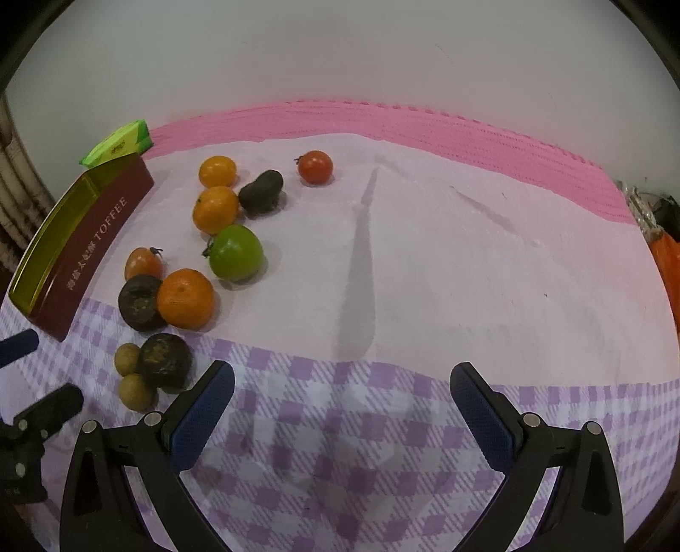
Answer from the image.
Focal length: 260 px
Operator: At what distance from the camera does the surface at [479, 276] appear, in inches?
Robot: Roughly 6.8 in from the viewpoint.
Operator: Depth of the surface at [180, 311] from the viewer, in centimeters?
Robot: Estimated at 13.5 cm.
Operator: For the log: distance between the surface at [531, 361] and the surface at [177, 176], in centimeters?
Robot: Roughly 39.9 cm.
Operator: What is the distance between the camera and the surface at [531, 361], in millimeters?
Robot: Somewhere near 138 mm.
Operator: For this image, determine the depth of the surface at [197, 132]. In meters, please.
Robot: The surface at [197, 132] sits about 0.326 m away.
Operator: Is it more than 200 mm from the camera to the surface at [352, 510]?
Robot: nope
